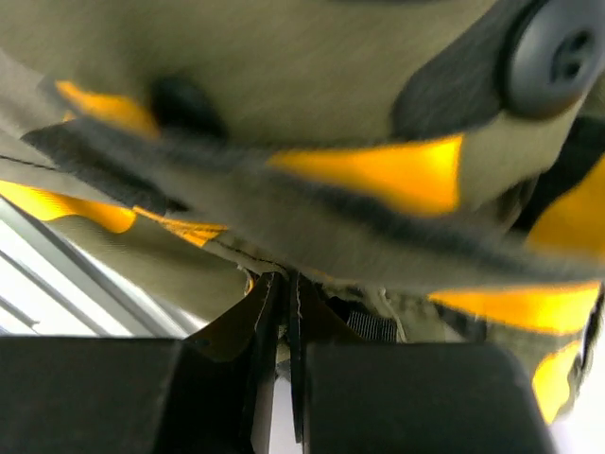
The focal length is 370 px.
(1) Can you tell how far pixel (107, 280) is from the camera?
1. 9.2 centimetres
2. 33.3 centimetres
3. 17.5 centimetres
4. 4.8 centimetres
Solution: 3.
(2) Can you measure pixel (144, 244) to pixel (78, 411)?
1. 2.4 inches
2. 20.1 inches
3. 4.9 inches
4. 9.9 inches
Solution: 3.
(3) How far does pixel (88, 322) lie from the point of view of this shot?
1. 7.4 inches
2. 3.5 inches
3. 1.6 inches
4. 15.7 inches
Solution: 1.
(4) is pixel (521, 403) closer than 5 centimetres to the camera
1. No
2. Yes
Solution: 2.
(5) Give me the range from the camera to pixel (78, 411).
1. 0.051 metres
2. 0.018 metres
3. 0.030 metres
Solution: 3.
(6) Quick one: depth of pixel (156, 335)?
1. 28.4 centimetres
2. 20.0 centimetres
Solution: 2.
